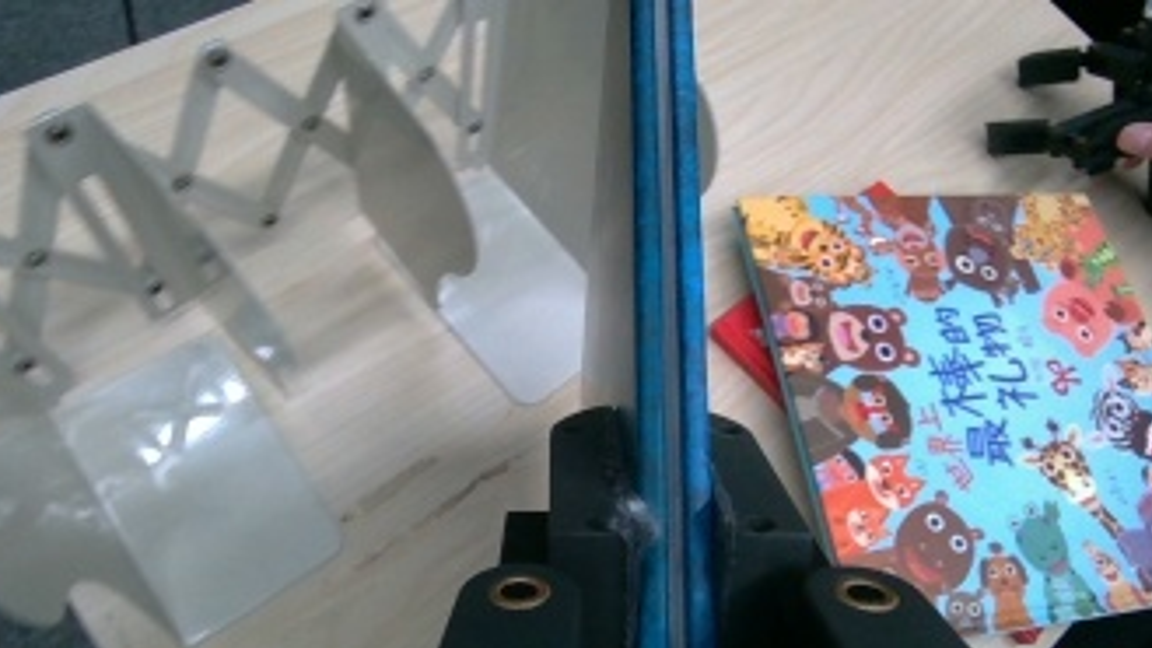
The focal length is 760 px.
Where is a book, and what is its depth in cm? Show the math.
Pixel: (1006, 460)
Endpoints: (947, 198), (1061, 621)
Span in the image = sqrt((1061 - 947)^2 + (621 - 198)^2) = 438 px
Real span: about 26.3 cm
Depth = focal length * real span / span in the image = 760 * 26.3 / 438 = 45.6 cm
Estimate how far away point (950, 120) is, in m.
0.553
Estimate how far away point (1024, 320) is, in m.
0.458
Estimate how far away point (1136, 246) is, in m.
0.539
